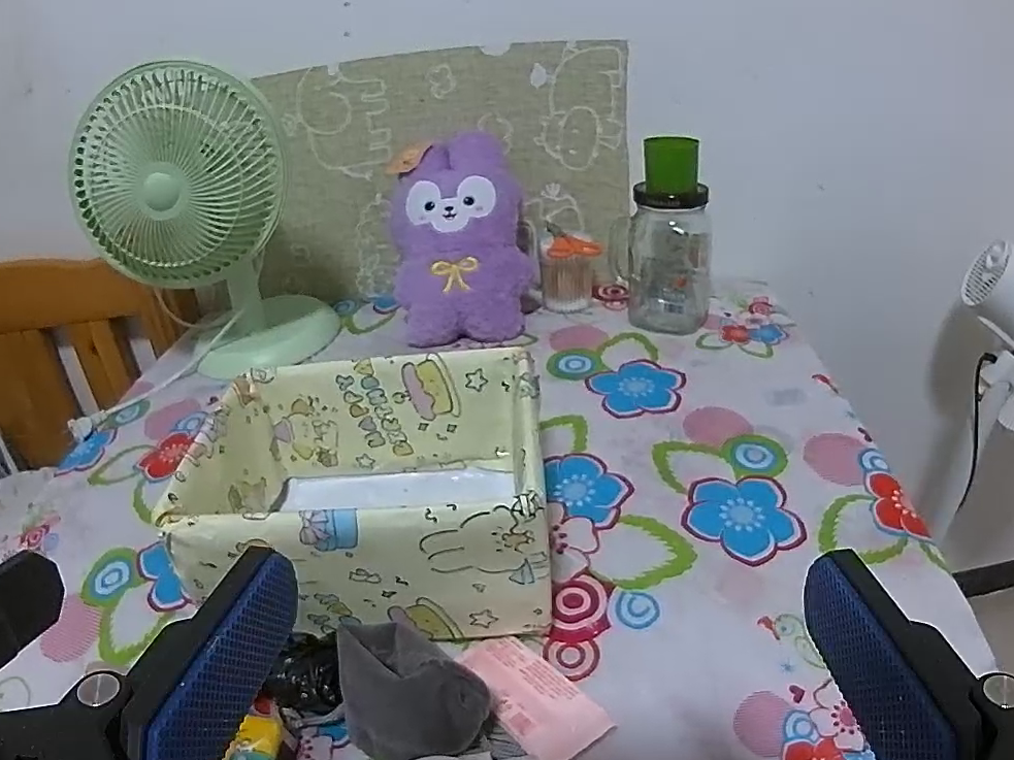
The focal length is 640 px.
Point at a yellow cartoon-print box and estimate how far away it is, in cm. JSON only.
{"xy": [396, 476], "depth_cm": 42.8}
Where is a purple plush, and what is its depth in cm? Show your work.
Pixel: (453, 220)
Edge pixels: (395, 244), (516, 234)
Apparent size = sqrt((516 - 395)^2 + (244 - 234)^2) = 121 px
Real size ≈ 12.2 cm
Depth = focal length * real size / apparent size = 640 * 12.2 / 121 = 64.5 cm
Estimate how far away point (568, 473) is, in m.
0.443
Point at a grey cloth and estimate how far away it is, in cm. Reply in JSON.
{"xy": [407, 699], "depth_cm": 23.5}
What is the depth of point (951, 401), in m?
0.826
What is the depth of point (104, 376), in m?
0.771
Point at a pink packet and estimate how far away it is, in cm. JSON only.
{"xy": [545, 708], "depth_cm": 26.7}
